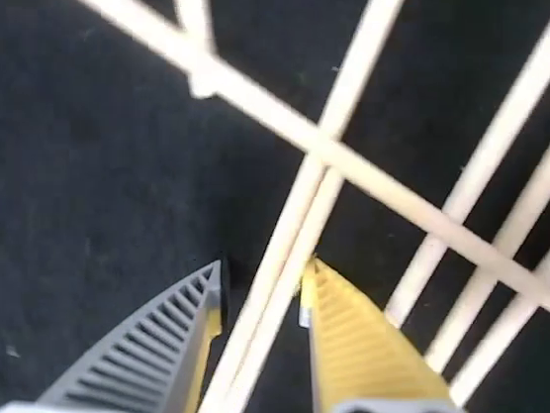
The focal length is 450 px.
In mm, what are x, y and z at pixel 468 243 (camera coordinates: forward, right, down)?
(115, 48, 9)

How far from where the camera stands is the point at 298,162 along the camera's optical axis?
11.2 cm

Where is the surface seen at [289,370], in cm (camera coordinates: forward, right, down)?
(12.9, 0.4, 4.7)

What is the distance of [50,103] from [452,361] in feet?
0.413

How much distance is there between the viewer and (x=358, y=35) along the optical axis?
101mm

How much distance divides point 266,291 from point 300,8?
70 mm

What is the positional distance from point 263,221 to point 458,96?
2.14 inches

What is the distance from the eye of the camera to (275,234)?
0.115 m

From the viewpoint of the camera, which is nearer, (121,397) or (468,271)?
(121,397)

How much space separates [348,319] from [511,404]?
0.065m

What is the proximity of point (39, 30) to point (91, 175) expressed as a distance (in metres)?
0.036

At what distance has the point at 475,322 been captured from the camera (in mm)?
124

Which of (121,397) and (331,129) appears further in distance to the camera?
(331,129)

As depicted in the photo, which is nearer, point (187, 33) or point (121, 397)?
point (121, 397)

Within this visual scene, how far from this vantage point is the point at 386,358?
0.300 feet

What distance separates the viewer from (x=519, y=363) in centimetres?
12.7

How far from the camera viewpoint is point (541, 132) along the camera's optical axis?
108 millimetres

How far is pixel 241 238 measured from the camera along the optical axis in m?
0.118

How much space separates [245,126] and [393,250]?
4.9 cm

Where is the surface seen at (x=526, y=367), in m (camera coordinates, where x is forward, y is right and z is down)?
(0.127, 0.068, 0.044)

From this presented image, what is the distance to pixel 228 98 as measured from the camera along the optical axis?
0.106 metres
